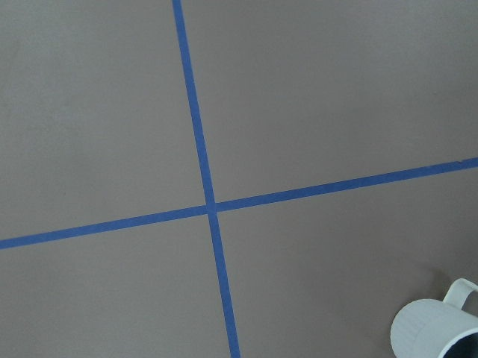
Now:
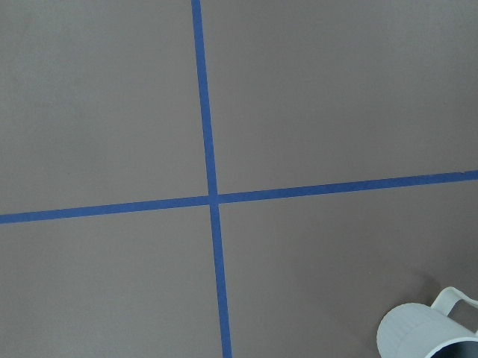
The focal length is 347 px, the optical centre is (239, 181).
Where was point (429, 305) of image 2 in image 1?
[441, 299]
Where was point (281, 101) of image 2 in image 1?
[271, 105]
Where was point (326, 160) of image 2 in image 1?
[322, 160]
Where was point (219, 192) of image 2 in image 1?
[216, 201]
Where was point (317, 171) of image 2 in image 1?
[313, 171]
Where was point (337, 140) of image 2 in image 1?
[330, 139]
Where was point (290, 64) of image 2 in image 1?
[277, 68]
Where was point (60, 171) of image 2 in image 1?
[56, 193]
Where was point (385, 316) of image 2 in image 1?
[397, 315]
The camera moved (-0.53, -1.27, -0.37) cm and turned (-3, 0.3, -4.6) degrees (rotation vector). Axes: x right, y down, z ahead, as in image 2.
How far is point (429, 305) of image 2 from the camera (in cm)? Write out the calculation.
Match in image 1: (441, 299)
Lens distortion: small
Without the rotation = (441, 299) rotated by (3, -0.3, 4.6) degrees = (426, 294)
Parallax in y = 294 - 305 = -11 px
Pixels from centre = 294 - 181 = 113 px
Depth = (focal length × move down - pixels from centre × move ahead) / parallax = (347 × (-1.27) - 113 × (-0.37)) / (-11) = (-440.69 - (-41.81)) / (-11) = -398.88 / (-11) = 36.3 cm
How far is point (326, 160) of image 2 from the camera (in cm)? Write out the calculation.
Match in image 1: (322, 160)
Lens distortion: small
Without the rotation = (322, 160) rotated by (3, -0.3, 4.6) degrees = (323, 148)
Parallax in y = 148 - 160 = -12 px
Pixels from centre = 148 - 181 = -33 px
Depth = (focal length × move down - pixels from centre × move ahead) / parallax = (347 × (-1.27) - (-33) × (-0.37)) / (-12) = (-440.69 - 12.21) / (-12) = -452.9 / (-12) = 37.7 cm
